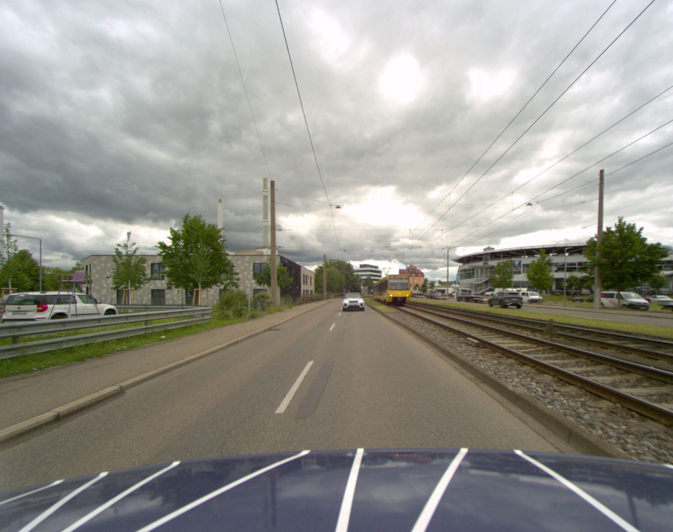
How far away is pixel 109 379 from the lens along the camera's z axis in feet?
20.4

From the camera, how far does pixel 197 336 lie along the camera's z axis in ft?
39.4

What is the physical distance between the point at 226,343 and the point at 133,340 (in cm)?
258

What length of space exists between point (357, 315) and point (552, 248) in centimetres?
7364

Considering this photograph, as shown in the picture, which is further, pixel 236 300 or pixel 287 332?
pixel 236 300

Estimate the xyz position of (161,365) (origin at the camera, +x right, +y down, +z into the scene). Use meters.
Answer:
(-4.09, 2.37, 7.42)

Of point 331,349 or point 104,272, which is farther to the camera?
point 104,272

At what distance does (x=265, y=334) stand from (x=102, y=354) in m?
6.00

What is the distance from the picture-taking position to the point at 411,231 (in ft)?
94.8

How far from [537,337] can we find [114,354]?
1342cm

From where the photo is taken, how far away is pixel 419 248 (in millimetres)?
28681

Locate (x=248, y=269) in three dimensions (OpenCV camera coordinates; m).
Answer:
(-12.74, 0.67, 46.70)

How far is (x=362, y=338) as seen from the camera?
35.4ft

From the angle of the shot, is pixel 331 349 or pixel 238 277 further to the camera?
pixel 238 277

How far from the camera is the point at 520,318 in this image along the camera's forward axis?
16.8 meters

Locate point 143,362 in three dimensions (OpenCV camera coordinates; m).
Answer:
(-4.63, 2.36, 7.65)

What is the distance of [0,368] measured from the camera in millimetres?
6578

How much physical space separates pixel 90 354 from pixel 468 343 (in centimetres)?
1070

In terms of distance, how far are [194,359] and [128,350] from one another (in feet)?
7.02

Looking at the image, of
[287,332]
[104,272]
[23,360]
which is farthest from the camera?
[104,272]

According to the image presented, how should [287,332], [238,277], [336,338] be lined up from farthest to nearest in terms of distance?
[238,277]
[287,332]
[336,338]

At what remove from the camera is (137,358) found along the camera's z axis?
8129 millimetres

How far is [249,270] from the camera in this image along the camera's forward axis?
46703 mm
